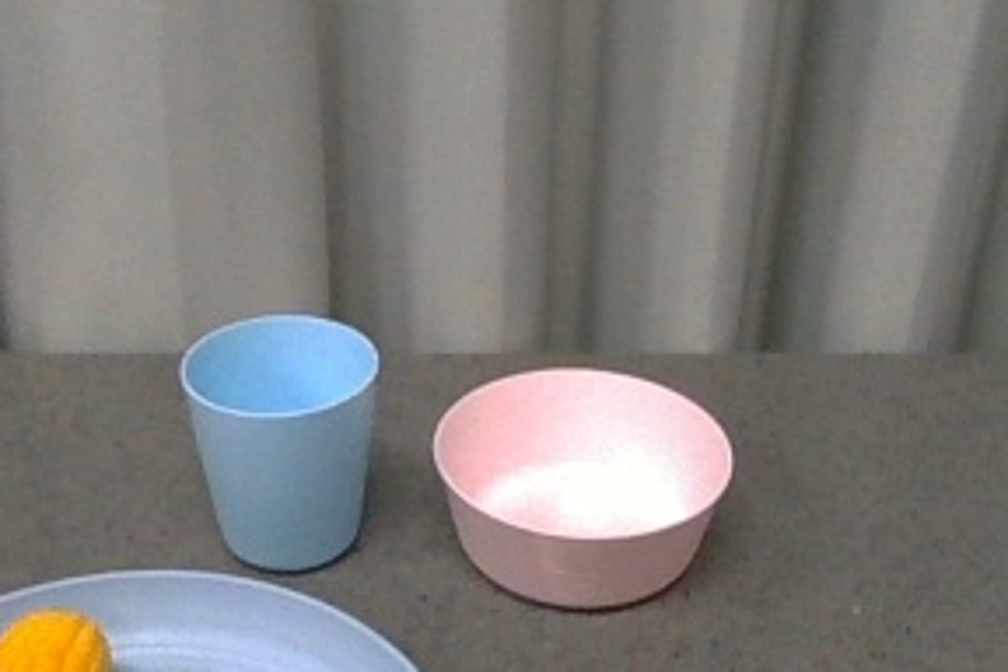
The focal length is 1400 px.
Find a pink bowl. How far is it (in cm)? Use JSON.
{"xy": [589, 474], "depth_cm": 60.7}
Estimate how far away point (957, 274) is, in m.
0.710
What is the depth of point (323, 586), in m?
0.555
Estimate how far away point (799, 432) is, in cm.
65.2
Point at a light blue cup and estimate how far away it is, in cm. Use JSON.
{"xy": [278, 386], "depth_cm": 58.1}
